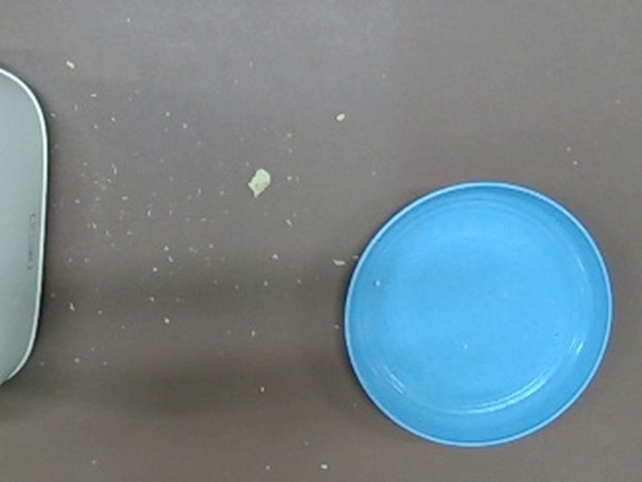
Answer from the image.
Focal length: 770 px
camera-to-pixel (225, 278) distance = 56.6cm
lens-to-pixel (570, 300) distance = 58.3cm
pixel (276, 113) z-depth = 55.0cm
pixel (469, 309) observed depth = 58.2cm
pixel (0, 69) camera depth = 51.4cm
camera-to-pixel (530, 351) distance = 59.0cm
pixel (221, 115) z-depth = 54.7cm
